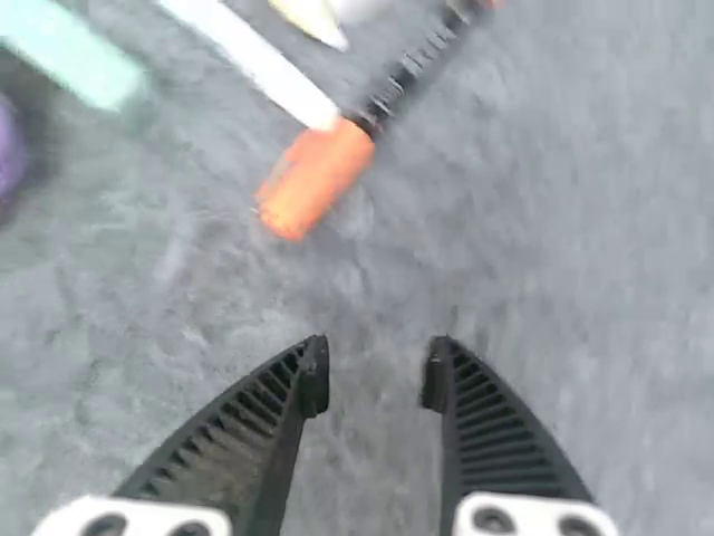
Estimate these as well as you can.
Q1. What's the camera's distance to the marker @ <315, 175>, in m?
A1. The marker @ <315, 175> sits about 0.151 m away.

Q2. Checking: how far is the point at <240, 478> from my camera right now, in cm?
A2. Roughly 8.3 cm.

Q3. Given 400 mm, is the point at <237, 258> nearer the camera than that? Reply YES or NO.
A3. YES

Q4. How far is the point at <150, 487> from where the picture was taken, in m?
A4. Around 0.080 m.

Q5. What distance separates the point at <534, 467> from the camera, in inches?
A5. Roughly 3.4 in from the viewpoint.

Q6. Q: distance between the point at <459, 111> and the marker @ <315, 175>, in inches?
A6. It's about 2.4 in.

